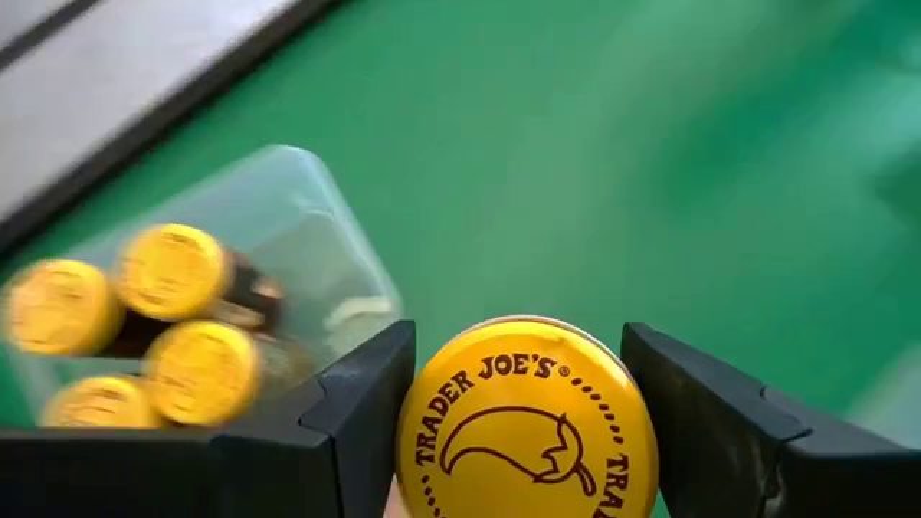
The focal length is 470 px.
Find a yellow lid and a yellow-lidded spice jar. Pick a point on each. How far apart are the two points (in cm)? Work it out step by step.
Yellow lid: at (525, 439), depth ≈ 8.0 cm
Yellow-lidded spice jar: at (187, 279), depth ≈ 23.3 cm
Gap across the image ≈ 15.2 cm
Depth gap = 23.3 - 8.0 = 15.3 cm
Straight-line distance = sqrt(gap across the image^2 + depth gap^2) = sqrt(15.2^2 + 15.3^2) = 21.6 cm
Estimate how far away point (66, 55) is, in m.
0.38
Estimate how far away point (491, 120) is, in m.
0.38
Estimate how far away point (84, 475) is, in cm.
3.5
